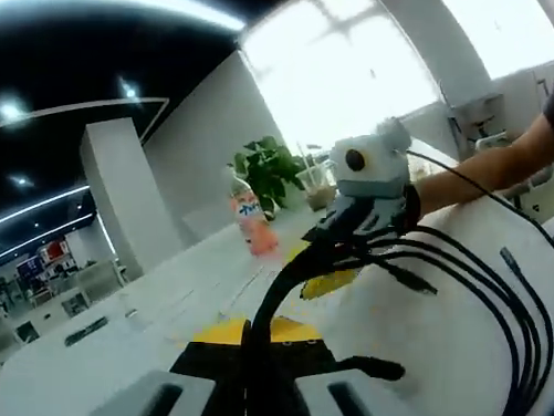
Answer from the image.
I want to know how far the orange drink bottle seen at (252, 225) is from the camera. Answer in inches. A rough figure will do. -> 19 inches.
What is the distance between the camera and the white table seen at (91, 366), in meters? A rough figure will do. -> 0.22 meters.
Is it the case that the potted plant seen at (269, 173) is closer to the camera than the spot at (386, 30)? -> Yep.
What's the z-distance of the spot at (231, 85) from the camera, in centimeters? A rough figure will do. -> 259 centimeters.
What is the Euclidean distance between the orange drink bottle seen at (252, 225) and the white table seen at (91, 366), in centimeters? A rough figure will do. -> 42 centimeters.
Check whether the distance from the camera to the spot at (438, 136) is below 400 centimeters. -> Yep.
